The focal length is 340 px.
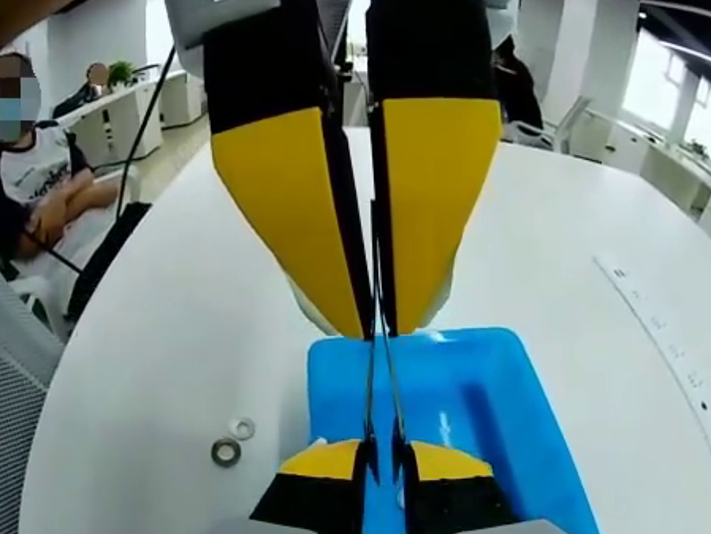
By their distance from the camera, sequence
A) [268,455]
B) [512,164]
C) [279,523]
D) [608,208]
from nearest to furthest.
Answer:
[279,523], [268,455], [608,208], [512,164]

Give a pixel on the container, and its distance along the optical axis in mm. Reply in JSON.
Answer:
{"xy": [513, 411], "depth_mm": 164}

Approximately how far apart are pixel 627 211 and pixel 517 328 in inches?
18.86

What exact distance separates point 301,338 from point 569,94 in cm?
437.9

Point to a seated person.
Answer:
[15,159]

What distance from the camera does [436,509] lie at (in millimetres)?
62

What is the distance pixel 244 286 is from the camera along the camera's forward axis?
0.928ft

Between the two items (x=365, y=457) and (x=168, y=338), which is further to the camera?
(x=168, y=338)

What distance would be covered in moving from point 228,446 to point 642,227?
2.229ft

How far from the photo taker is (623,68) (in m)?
2.608

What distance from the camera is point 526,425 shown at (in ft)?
0.494

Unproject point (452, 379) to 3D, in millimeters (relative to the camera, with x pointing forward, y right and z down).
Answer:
(202, 62, 73)

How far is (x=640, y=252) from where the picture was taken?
14.50 inches

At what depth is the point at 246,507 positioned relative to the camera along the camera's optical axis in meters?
0.143

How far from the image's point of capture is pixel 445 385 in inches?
8.01

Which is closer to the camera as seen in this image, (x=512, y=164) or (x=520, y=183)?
(x=520, y=183)

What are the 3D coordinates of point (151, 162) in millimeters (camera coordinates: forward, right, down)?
(2634, -1942, -1007)

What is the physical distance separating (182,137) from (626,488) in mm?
4051

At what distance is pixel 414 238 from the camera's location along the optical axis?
6.1cm

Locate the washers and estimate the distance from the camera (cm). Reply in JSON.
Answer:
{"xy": [235, 444], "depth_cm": 17.3}
